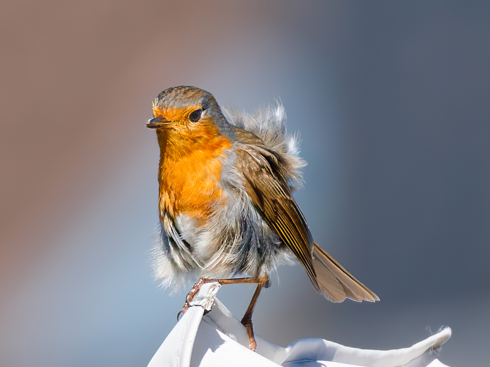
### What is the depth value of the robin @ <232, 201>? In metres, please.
0.353 metres.

